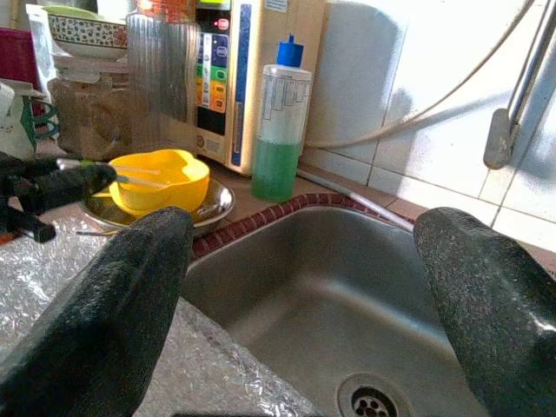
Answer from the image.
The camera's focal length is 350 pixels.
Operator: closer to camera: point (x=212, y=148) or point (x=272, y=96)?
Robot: point (x=272, y=96)
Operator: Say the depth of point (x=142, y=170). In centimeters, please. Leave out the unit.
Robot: 38.8
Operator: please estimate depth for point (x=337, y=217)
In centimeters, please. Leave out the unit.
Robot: 50.6
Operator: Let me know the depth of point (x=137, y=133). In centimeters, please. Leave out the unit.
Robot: 51.5
